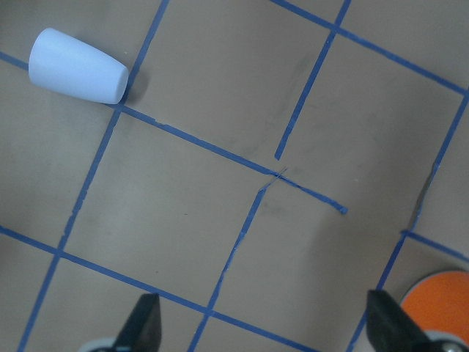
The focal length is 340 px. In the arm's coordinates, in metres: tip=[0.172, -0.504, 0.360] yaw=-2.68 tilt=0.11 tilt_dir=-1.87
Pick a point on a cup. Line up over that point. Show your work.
Cup: pixel (66, 66)
Where the gripper would land: (227, 210)
Gap right in the image ≈ -0.201 m
Gap up in the image ≈ 0.196 m
Image right, in the arm's axes = (cos(yaw), sin(yaw)) = (cos(-2.68), sin(-2.68)) = (-0.895, -0.445)
Image up, in the arm's axes = (-sin(yaw), cos(yaw)) = (0.445, -0.895)
Move = gap right · image right + gap up · image up = -0.201 · (-0.895, -0.445) + 0.196 · (0.445, -0.895) = (0.267, -0.086) m
Goal = tip + move = (0.172, -0.504) + (0.267, -0.086) = (0.439, -0.590) m
Length of the move = √(0.267² + (-0.086)²) = 0.281 m
Lined up to begin with (within 0.02 m)? 0.281 ≥ 0.02, so no
